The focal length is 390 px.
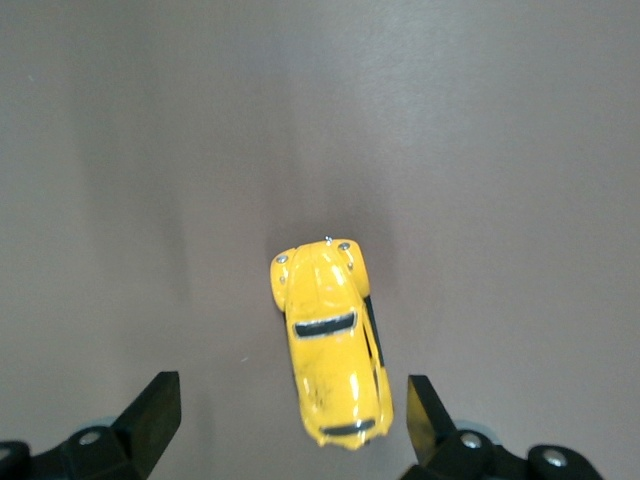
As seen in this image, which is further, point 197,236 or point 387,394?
point 197,236

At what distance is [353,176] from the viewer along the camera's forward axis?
0.652ft

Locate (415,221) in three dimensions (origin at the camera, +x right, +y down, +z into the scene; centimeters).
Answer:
(4.7, -1.0, 19.8)

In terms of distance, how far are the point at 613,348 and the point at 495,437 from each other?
0.245 ft

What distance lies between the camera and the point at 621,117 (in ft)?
0.625

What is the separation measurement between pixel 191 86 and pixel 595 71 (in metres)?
0.205

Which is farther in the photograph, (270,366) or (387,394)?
(270,366)

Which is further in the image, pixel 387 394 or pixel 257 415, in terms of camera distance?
pixel 257 415

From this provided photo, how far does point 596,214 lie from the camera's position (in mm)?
192

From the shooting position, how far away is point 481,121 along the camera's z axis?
194 mm

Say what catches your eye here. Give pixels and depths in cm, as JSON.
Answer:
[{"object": "yellow beetle car", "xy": [330, 340], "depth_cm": 16.9}]

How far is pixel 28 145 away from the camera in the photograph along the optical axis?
0.681ft

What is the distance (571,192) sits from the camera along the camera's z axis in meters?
0.193

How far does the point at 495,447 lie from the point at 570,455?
0.017m

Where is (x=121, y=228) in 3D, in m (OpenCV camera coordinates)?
(-0.108, -0.007, 0.206)

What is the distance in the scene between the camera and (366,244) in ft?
0.655

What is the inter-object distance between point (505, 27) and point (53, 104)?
0.239m

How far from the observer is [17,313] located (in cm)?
21.0
